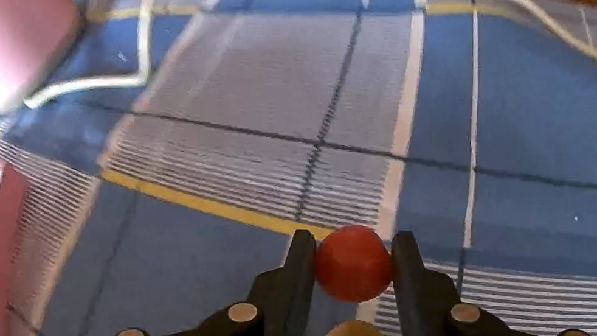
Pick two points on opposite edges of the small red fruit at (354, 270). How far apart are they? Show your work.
True size ≈ 2.4 cm
Endpoints: (333, 231), (370, 299)
Apparent size = √((370 - 333)² + (299 - 231)²) = 77 px
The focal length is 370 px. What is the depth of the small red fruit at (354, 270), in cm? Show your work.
Depth = focal length · true size / apparent size = 370 · 2.4 / 77 = 11.5 cm
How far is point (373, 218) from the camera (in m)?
0.17
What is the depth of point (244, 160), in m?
0.19
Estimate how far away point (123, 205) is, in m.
0.18
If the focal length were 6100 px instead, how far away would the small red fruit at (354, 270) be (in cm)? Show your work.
Depth = focal length · true size / apparent size = 6100 · 2.4 / 77 = 190.1 cm
